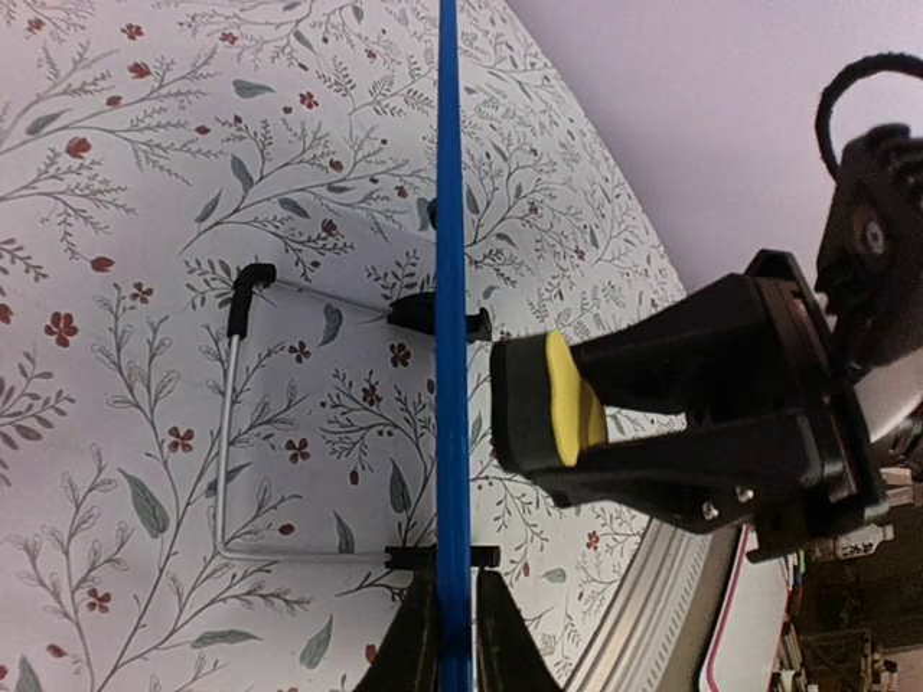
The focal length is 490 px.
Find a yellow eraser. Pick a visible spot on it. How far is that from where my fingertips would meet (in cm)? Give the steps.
Where the fingertips would meet: pixel (458, 588), depth ≈ 9.4 cm
Yellow eraser: pixel (571, 415), depth ≈ 12.9 cm
Ahead = object depth - fingertip depth = 12.9 - 9.4 = 3.5 cm
Right of the fingertips ≈ 3.1 cm
Down from the fingertips ≈ -3.1 cm
Straight-line distance = sqrt(ahead^2 + right^2 + down^2) = sqrt(3.5^2 + 3.1^2 + (-3.1)^2) = 5.6 cm
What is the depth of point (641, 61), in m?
0.630
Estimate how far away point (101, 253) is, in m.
0.200
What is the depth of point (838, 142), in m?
0.513
